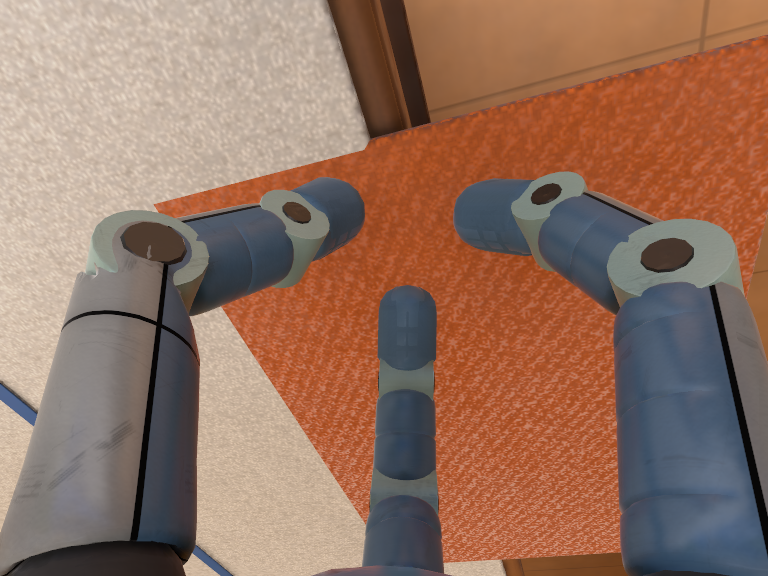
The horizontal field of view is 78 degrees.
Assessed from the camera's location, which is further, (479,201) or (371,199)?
(371,199)

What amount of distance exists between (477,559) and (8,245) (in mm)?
400

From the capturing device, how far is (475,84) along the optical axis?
560 mm

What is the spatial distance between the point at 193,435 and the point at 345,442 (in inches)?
9.78

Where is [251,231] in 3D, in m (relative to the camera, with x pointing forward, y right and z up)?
(0.092, -0.026, 0.011)

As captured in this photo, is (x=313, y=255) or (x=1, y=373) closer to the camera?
(x=313, y=255)

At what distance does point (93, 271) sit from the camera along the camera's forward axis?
73 mm

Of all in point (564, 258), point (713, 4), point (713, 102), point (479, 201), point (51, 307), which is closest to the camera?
point (564, 258)

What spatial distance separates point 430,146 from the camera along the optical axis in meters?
0.174

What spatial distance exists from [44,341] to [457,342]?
0.219 m

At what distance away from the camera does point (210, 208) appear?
0.195m

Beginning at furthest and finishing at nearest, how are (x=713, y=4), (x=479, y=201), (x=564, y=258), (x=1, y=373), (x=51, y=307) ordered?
(x=713, y=4), (x=1, y=373), (x=51, y=307), (x=479, y=201), (x=564, y=258)

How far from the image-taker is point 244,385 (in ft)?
0.879

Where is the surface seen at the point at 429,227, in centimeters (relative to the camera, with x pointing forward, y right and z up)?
(19.6, 1.9, 2.5)

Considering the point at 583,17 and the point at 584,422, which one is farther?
the point at 583,17

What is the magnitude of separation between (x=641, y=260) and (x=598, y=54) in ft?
1.847

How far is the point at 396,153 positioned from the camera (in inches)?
6.93

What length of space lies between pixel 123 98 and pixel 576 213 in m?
0.160

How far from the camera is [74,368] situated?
0.060m

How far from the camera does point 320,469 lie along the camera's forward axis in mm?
322

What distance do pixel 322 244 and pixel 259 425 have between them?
0.214 metres

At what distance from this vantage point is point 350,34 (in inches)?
6.21

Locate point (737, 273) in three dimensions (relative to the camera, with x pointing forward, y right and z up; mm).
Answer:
(69, 52, 2)
